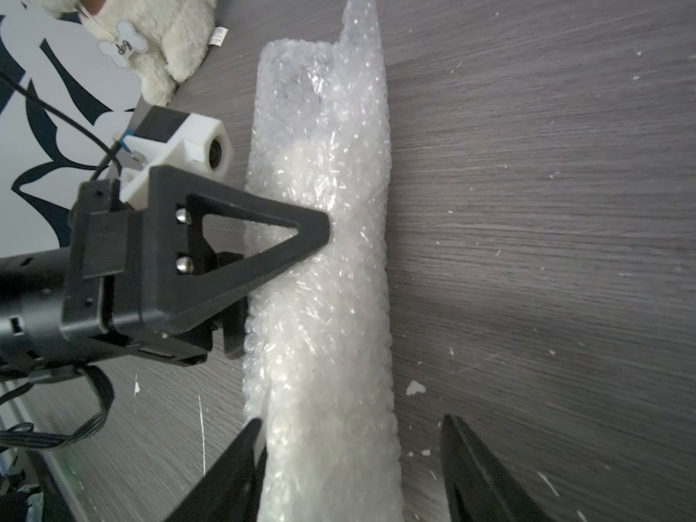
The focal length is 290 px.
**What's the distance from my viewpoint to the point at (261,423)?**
About 9.1 centimetres

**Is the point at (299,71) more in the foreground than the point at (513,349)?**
No

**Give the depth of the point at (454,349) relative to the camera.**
About 14.9 centimetres

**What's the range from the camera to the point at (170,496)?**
About 22.8 centimetres

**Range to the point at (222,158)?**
About 20.1 centimetres

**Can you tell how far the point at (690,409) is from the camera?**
About 10.1 centimetres

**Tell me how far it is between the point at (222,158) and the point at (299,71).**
About 7.5 centimetres

